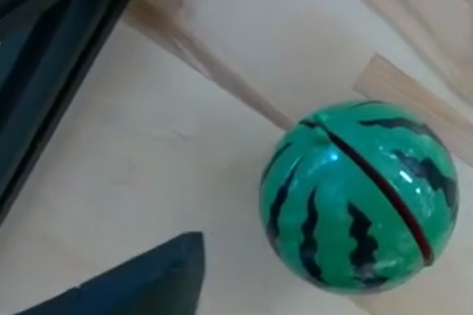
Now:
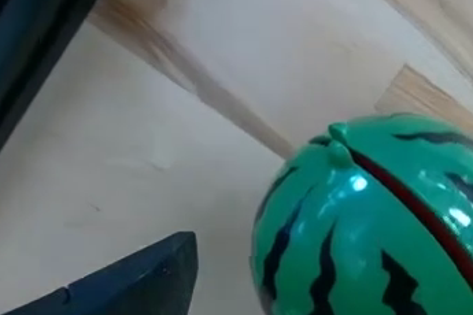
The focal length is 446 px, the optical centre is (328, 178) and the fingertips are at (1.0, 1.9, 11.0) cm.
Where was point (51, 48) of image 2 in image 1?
[93, 48]
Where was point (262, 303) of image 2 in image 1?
[268, 236]
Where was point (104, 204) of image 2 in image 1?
[140, 163]
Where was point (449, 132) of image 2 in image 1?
[400, 117]
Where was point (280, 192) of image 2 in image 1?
[280, 160]
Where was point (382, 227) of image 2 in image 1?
[349, 185]
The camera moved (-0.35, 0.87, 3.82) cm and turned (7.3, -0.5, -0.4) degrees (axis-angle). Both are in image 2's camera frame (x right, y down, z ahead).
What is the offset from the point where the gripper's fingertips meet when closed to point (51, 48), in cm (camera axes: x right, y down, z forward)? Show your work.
Same point in image 1: (93, 48)
Lens distortion: small
Corrected for the turn = (93, 48) rotated by (-7.3, 0.5, 0.4) degrees = (105, 107)
Shift in y = 107 - 48 = 59 px
Pixels from centre = 107 - 178 = -71 px
Depth = (focal length * move down - pixels from centre * move ahead) / shift = (446 * 0.87 - (-71) * 3.82) / 59 = (388.02 - (-271.22)) / 59 = 659.24 / 59 = 11.2 cm
Right of the camera = (x - centre x) * depth / focal length = (51 - 328) * 11.2 / 446 = -7.0 cm
Down from the camera = (y - centre y) * depth / focal length = (48 - 178) * 11.2 / 446 = -3.3 cm
Offset = (right, down, depth) - fingertips = (-7.0, -3.3, 11.2) - (1.0, 1.9, 11.0) = (-8.0, -5.2, 0.2) cm
Between the fingers? no
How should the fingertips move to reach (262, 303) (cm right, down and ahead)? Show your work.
Same point in image 1: (268, 236)
Lens distortion: small
Corrected for the turn = (268, 236) rotated by (-7.3, 0.5, 0.4) degrees = (270, 295)
Shift in x = 270 - 262 = 8 px, too small to triangulate
Estimated depth: about 9.3 cm
Right of the camera = (x - centre x) * depth / focal length = (262 - 328) * 9.3 / 446 = -1.4 cm
Down from the camera = (y - centre y) * depth / focal length = (303 - 178) * 9.3 / 446 = 2.6 cm
Offset = (right, down, depth) - fingertips = (-1.4, 2.6, 9.3) - (1.0, 1.9, 11.0) = (-2.4, 0.7, -1.7) cm
Between the fingers? maybe
